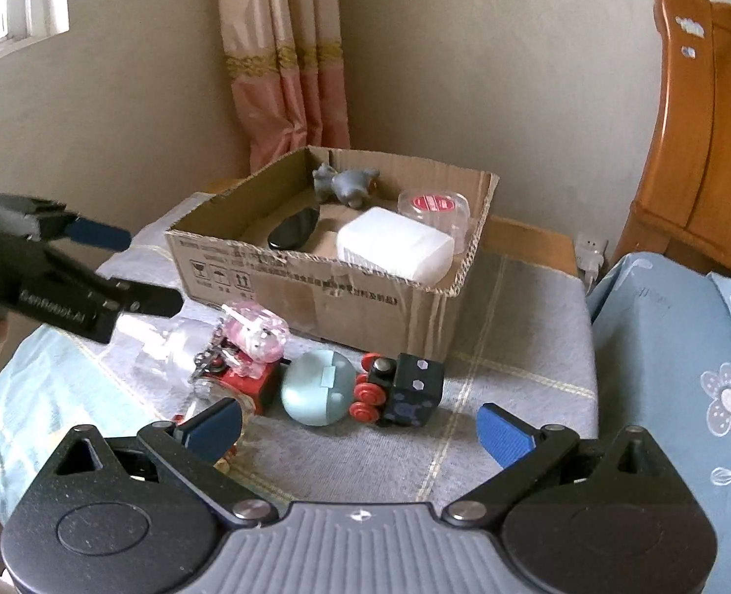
camera range gap the blue bedding located at <668, 374> over the spot at pixel <275, 469> ... 16 cm
the spot at pixel <322, 335> to the cloth-covered table located at <515, 336> dist ... 16 cm
the cloth-covered table located at <515, 336> distance to camera ... 30 cm
the spot at pixel <634, 182> compared to the spot at pixel <576, 380>, nearer ... the spot at pixel <576, 380>
the spot at pixel <476, 157> depth estimate ... 88 cm
camera-to-spot at pixel <473, 375> distance ... 27 cm
